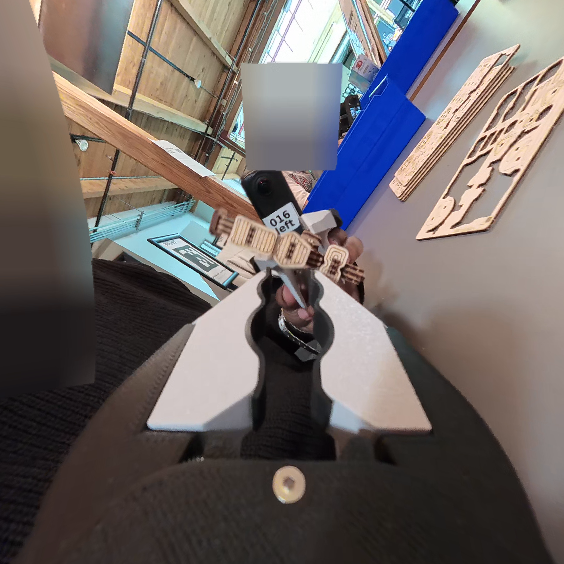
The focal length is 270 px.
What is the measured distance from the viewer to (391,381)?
0.072 metres

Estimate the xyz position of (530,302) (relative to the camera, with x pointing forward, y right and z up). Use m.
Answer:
(0.136, 0.128, -0.011)

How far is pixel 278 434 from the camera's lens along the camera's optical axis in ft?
0.670

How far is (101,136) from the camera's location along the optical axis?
6.247 ft

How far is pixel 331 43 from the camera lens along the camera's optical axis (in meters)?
5.209

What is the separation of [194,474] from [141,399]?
2.7 cm

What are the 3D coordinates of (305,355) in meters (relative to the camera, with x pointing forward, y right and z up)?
(0.318, 0.028, -0.090)

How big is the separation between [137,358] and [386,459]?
0.234 meters

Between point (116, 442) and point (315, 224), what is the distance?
15.2 cm

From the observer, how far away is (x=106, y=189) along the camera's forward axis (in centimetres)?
365.5

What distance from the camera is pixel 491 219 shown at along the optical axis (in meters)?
0.193

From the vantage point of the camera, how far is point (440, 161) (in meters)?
0.340

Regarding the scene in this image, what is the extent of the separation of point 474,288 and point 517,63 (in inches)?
11.71

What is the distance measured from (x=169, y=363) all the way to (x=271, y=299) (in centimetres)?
30.0

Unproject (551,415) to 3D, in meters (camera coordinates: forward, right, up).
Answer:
(0.101, 0.106, -0.053)

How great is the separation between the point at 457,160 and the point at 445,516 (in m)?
0.350

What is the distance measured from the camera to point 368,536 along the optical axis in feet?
0.135

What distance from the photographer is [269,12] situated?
5.105 metres
